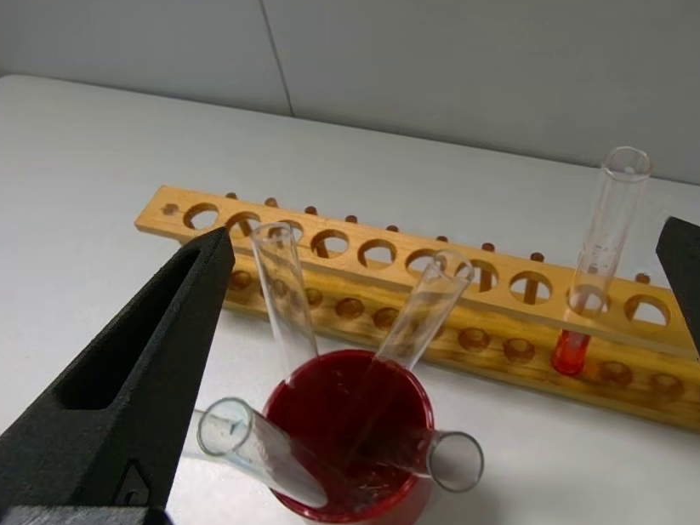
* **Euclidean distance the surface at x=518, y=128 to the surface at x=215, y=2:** 11.1 in
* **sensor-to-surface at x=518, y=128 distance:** 18.1 in
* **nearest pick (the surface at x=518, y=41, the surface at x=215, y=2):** the surface at x=518, y=41
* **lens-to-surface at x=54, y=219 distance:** 20.0 in
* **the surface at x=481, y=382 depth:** 13.8 in
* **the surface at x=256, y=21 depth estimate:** 19.2 in
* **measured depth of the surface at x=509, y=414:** 13.2 in
